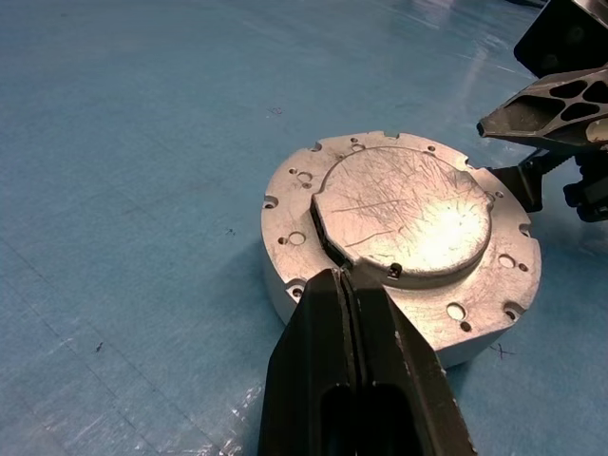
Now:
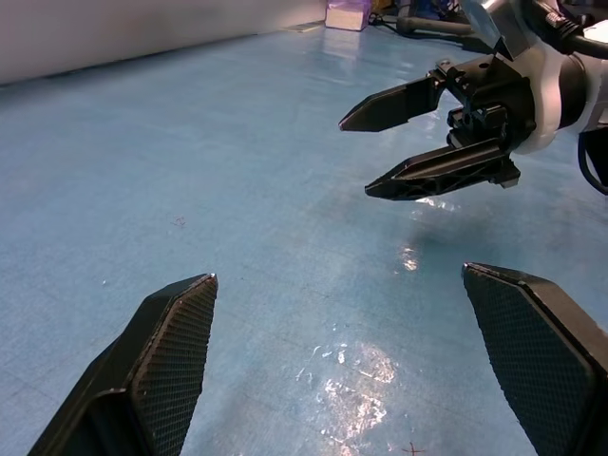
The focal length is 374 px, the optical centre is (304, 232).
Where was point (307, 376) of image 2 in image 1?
hidden
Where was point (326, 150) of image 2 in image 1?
[418, 84]
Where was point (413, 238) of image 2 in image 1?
hidden
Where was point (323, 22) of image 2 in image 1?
out of view
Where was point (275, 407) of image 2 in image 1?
hidden
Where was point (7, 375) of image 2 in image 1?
[120, 195]
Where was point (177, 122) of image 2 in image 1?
[272, 25]
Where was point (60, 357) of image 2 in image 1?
[166, 193]
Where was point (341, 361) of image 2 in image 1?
hidden
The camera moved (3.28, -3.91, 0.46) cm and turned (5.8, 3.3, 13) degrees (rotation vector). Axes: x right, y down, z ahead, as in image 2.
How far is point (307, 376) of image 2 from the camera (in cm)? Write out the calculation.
In image 1: hidden, so can't triangulate
Depth ≈ 16.0 cm
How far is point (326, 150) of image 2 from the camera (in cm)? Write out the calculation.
In image 1: (418, 84)
Lens distortion: small
Without the rotation = (418, 84) rotated by (-5.8, -3.3, -13) degrees = (361, 109)
Parallax in y = 109 - 150 = -41 px
Pixels from centre = 109 - 232 = -123 px
Depth = (focal length · move down - pixels from centre · move ahead) / parallax = (374 · (-3.91) - (-123) · 0.46) / (-41) = (-1462.34 - (-56.58)) / (-41) = -1405.76 / (-41) = 34.3 cm
